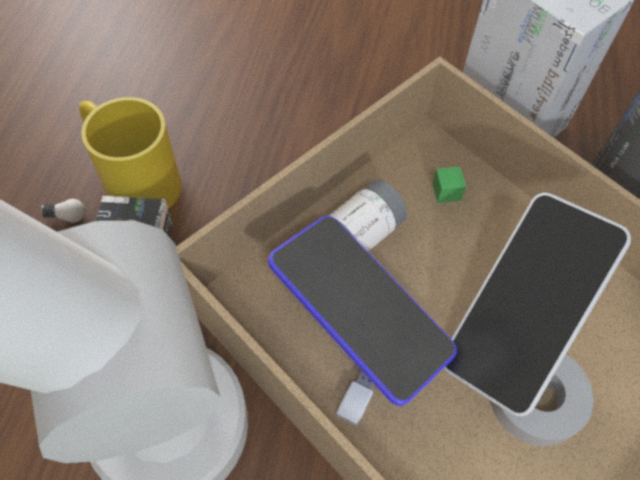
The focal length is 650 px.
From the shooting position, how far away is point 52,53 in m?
0.673

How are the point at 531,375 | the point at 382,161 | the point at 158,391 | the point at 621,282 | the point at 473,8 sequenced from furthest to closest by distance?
the point at 473,8, the point at 382,161, the point at 621,282, the point at 531,375, the point at 158,391

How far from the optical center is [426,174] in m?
0.602

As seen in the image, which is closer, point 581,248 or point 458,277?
point 581,248

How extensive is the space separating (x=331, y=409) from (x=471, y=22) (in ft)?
1.493

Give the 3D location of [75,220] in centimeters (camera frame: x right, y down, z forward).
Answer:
(-21.1, -1.7, 56.1)

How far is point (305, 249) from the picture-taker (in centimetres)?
49.1

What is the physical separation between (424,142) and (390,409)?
0.855 feet

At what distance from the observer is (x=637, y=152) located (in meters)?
0.530

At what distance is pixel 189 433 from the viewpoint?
0.416 meters

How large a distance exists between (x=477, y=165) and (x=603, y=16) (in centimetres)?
16.6

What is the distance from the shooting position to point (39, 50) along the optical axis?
67.5cm

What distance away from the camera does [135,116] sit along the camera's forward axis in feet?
1.811

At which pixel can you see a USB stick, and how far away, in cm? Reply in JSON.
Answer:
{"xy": [355, 400], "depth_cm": 48.4}

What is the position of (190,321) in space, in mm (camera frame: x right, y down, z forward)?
(-65, 41, 326)

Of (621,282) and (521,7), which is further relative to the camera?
(621,282)

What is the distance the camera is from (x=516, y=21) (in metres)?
0.526

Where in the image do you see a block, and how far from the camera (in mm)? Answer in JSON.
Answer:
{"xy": [449, 184], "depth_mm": 570}

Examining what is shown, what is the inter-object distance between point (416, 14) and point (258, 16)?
17.3 cm
